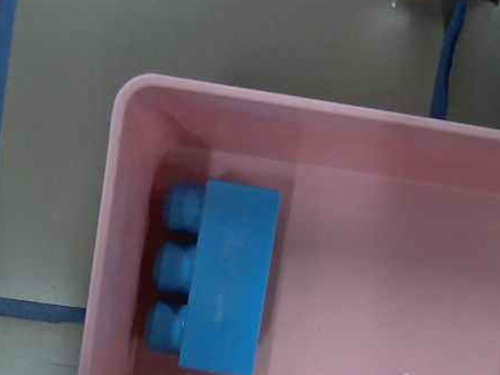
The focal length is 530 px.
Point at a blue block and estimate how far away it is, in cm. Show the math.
Pixel: (222, 273)
Endpoints: (196, 368), (226, 182)
Size in the image = √((226 - 196)² + (368 - 182)²) = 188 px
Physical size ≈ 9.4 cm
Distance from the camera = focal length · physical size / size in the image = 530 · 9.4 / 188 = 26.5 cm
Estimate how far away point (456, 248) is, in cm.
30.3
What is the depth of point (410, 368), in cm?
30.3
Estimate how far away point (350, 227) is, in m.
0.299
